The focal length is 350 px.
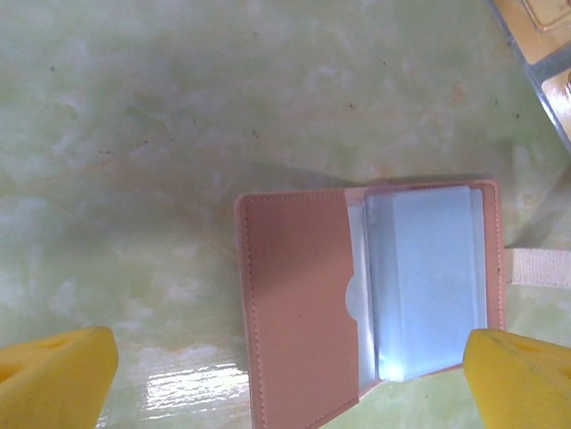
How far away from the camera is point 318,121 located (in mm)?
177

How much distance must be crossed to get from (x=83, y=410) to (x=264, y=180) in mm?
116

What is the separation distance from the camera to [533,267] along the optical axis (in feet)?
0.677

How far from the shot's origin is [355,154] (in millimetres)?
183

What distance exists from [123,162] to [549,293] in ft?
0.834

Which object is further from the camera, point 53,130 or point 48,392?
point 53,130

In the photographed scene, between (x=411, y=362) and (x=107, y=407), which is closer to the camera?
(x=107, y=407)

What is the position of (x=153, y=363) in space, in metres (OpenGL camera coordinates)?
(-0.061, -0.069, -0.161)

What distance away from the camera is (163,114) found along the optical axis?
0.524 ft

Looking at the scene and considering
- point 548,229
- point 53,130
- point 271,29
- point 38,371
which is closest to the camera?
point 38,371

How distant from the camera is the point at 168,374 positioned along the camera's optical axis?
16.3 centimetres

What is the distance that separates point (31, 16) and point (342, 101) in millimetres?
142

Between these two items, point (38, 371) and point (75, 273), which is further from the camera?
point (75, 273)

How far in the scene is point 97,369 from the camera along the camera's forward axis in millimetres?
86

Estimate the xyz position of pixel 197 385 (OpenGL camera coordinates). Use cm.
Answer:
(-4.2, -8.2, -16.6)

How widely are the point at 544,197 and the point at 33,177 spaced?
10.81 inches

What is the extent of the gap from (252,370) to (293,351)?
0.019 meters

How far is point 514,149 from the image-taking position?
0.679 feet

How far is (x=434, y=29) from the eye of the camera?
19.2 centimetres

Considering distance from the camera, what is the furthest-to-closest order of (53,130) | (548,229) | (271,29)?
(548,229), (271,29), (53,130)

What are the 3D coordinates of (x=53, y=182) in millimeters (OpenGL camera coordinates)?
(-100, 14, -150)

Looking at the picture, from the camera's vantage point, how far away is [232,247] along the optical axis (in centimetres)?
16.9

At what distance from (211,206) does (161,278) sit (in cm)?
4.0
